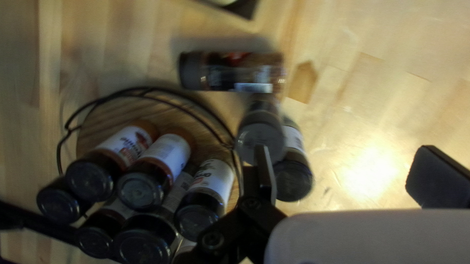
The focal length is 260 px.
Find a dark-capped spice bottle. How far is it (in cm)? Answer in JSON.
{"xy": [62, 206], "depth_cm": 24.0}
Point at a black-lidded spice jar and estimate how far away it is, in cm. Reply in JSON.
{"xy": [100, 228], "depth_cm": 25.2}
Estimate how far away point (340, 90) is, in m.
0.298
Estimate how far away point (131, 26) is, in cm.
30.1
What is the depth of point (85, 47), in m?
0.318
